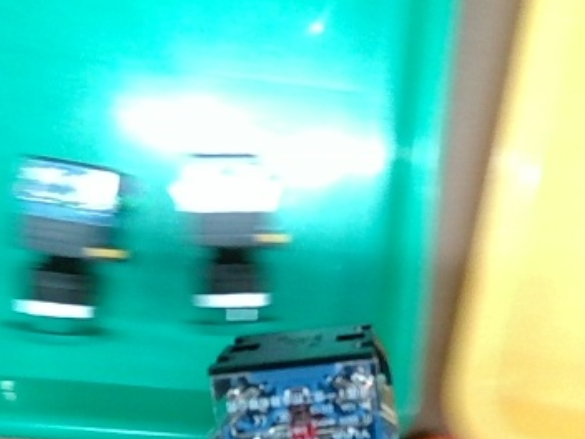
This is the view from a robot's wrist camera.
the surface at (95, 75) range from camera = 12.0 inches
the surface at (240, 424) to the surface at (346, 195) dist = 7.3 inches
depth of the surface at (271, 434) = 5.1 inches
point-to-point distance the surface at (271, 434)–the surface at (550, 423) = 8.7 inches
